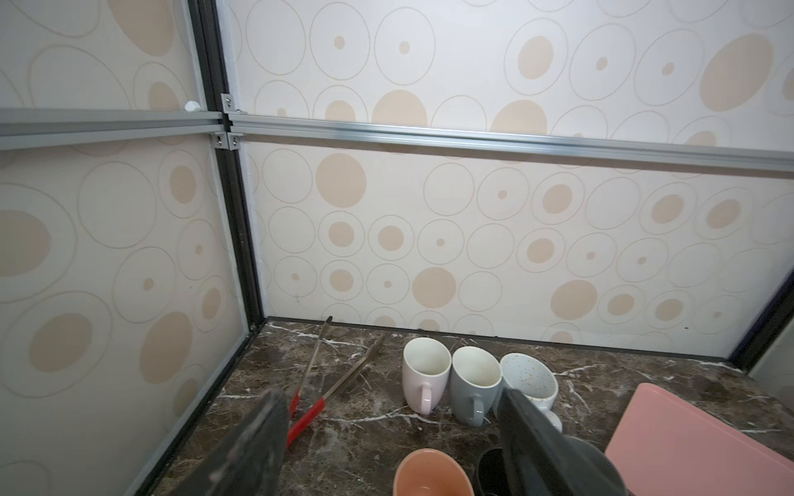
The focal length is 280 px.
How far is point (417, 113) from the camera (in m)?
0.517
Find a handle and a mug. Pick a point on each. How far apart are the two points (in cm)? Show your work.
Handle: at (426, 386), depth ≈ 43.2 cm
Mug: at (426, 355), depth ≈ 49.4 cm
Difference in the image plane ≈ 2.4 cm
Depth difference = 49.4 - 43.2 = 6.2 cm
Straight-line distance = √(difference in the image plane² + depth difference²) = √(2.4² + 6.2²) = 6.6 cm
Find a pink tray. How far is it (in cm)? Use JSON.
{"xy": [674, 451], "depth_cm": 45.6}
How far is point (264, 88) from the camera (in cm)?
51.2
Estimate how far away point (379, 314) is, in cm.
70.1
